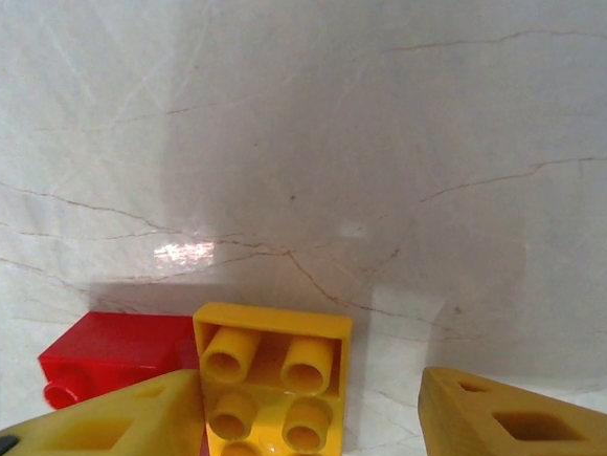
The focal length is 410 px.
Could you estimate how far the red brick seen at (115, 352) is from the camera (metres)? Approx. 0.094 metres
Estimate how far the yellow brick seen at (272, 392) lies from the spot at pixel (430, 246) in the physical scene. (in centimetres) Approx. 4.4 centimetres
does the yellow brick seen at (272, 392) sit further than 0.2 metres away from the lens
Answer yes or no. No
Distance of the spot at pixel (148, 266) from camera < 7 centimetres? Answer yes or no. No
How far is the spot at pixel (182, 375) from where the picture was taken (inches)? Approx. 3.3 inches
